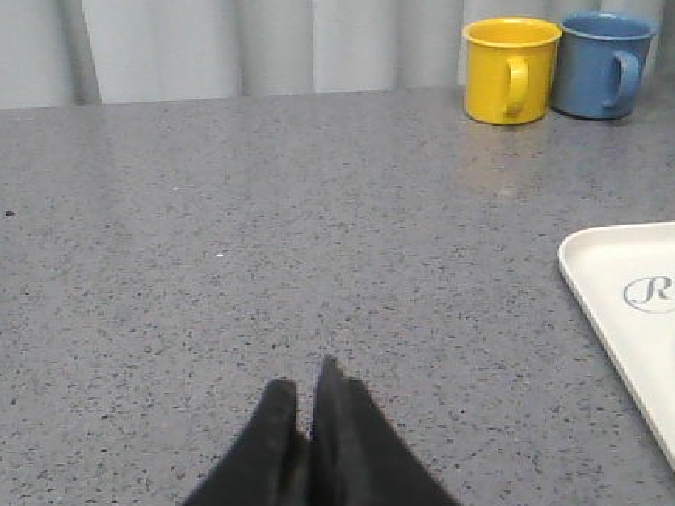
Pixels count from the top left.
Determine whether the surface at (565, 177) is located at a distance greater than 12 inches from the camera. Reply YES or NO.
Answer: YES
Report the depth value at the surface at (145, 348). No need to be exact. Write numbers in words.
Answer: fifteen inches
Determine whether the surface at (73, 211) is positioned farther from the camera than the surface at (649, 101). Reply YES or NO.
Answer: NO
Tell me the distance between the camera and the surface at (339, 336). No need to be exact. Write numbers in words.
Answer: sixteen inches
What is the true 3D distance from the surface at (515, 193) to the surface at (145, 348)? No need to be exact. Write numbers in words.
Answer: eleven inches
Report the depth value at the surface at (515, 193). No need to be exact. Write numbers in words.
Answer: twenty-one inches
